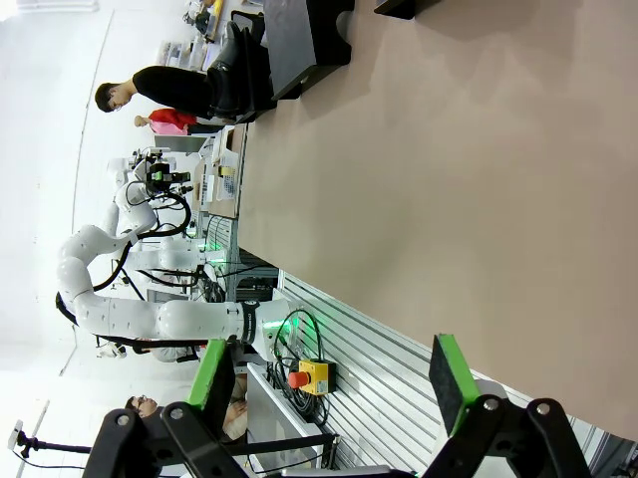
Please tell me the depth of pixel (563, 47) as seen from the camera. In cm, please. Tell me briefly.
Pixel (563, 47) is at a depth of 21.3 centimeters.
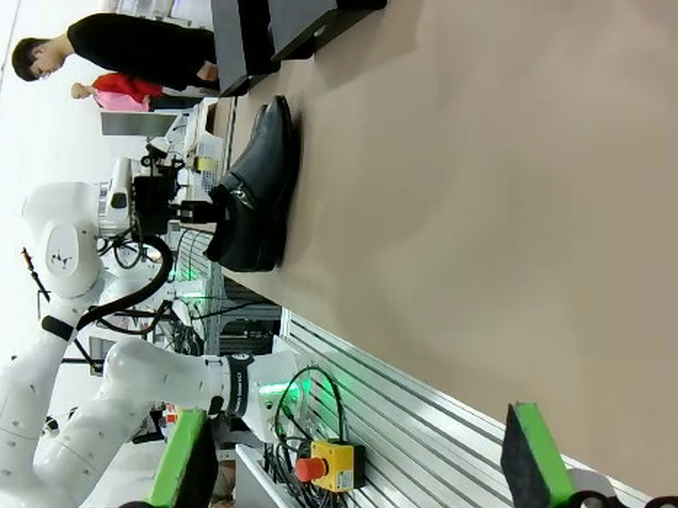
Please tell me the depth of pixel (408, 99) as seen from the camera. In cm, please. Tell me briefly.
Pixel (408, 99) is at a depth of 50.3 centimeters.
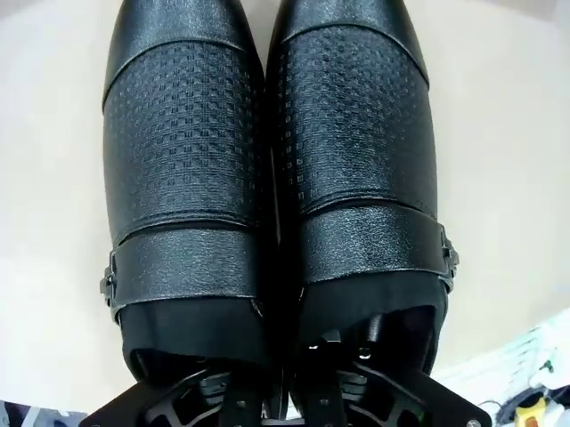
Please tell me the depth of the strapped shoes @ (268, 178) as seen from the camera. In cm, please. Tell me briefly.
The strapped shoes @ (268, 178) is at a depth of 12.3 centimeters.
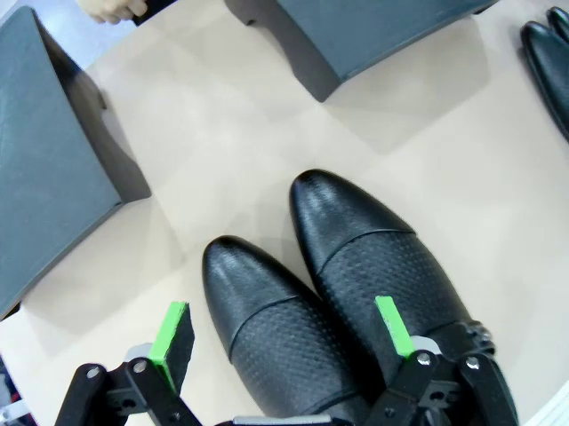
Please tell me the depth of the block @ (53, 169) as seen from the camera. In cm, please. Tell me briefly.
The block @ (53, 169) is at a depth of 20.3 centimeters.
